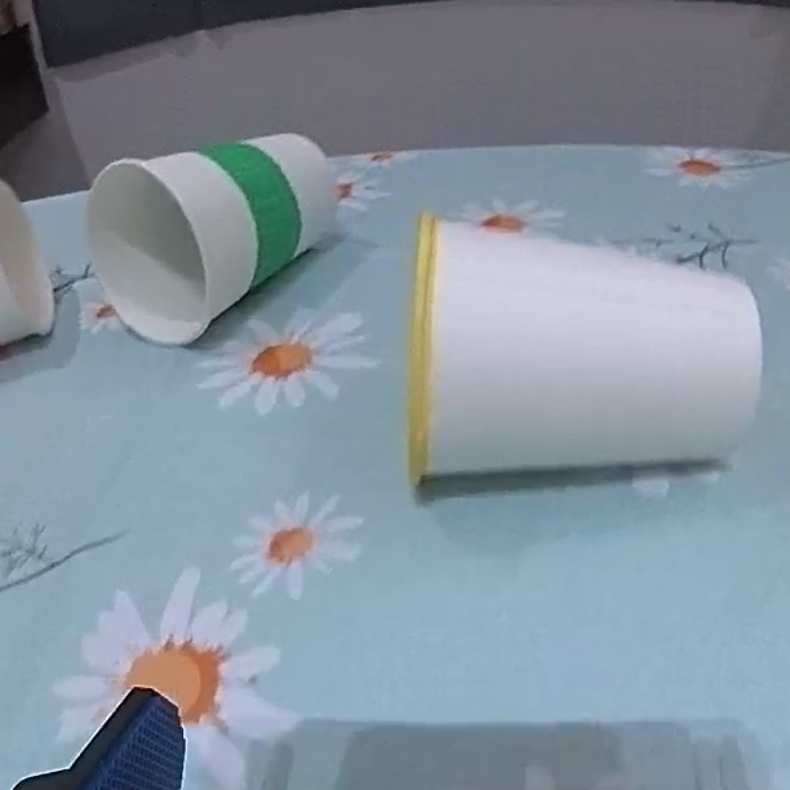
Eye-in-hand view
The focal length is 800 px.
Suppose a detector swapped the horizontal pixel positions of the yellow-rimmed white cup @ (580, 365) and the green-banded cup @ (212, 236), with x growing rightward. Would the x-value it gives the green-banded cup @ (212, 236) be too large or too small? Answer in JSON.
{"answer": "too large"}
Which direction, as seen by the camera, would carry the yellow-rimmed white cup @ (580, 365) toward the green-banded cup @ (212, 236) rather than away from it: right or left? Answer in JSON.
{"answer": "left"}
